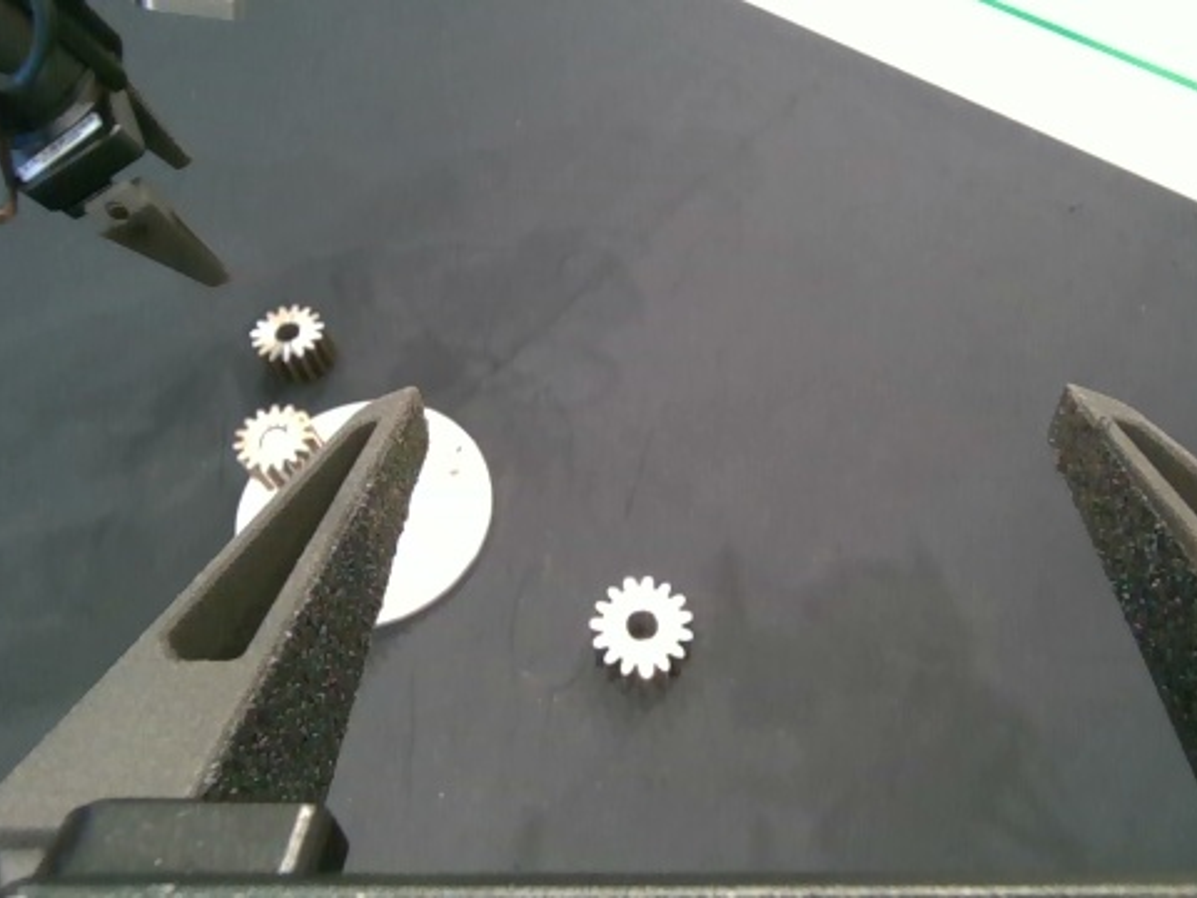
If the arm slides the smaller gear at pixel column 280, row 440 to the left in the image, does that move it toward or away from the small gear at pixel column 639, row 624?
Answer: away from
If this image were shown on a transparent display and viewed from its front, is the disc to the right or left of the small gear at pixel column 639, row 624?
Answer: left
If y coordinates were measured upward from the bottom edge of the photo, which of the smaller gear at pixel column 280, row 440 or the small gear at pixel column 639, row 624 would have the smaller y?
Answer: the small gear
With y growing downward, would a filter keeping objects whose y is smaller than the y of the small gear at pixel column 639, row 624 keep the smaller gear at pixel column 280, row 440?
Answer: yes
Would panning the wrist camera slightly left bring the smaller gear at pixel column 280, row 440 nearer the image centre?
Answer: yes
